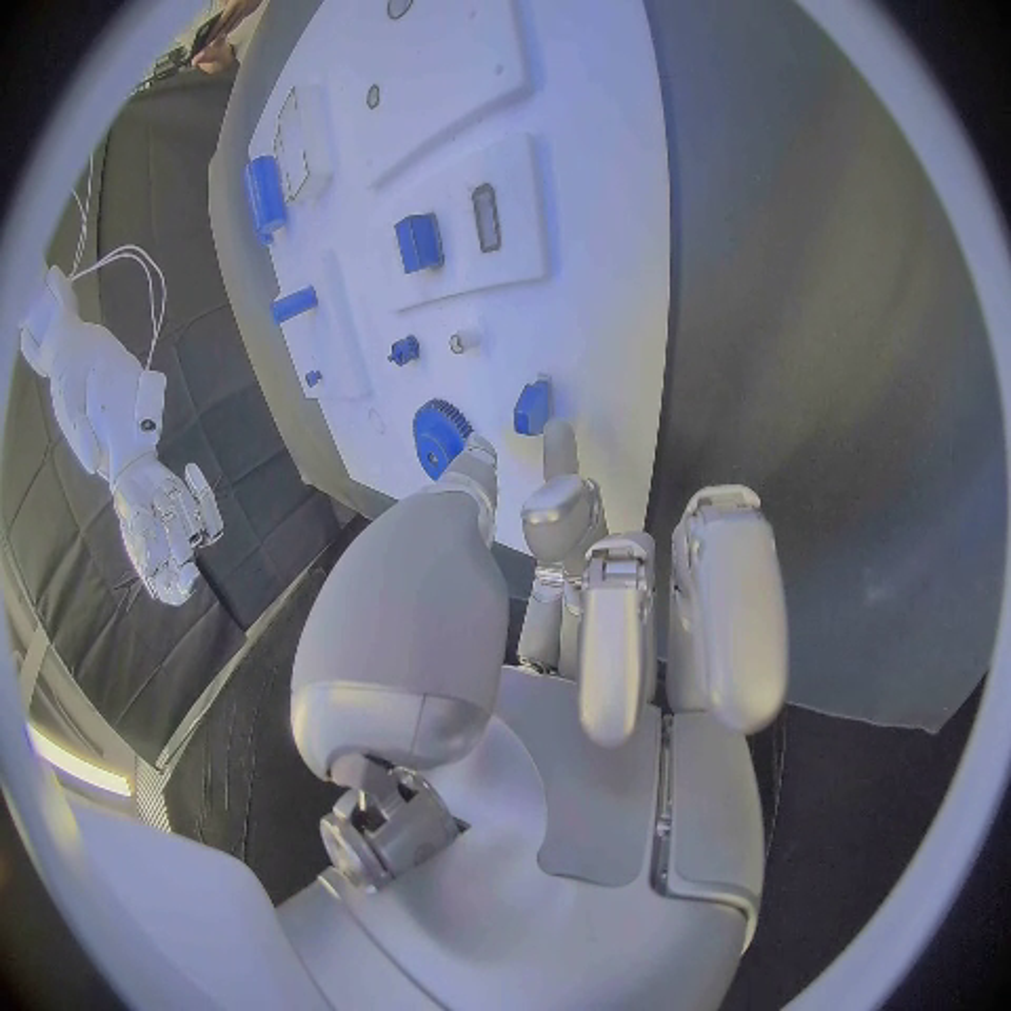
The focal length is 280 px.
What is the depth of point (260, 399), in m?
0.815
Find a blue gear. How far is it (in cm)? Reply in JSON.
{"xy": [441, 430], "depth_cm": 18.7}
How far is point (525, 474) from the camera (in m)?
0.186
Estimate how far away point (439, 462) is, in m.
0.198
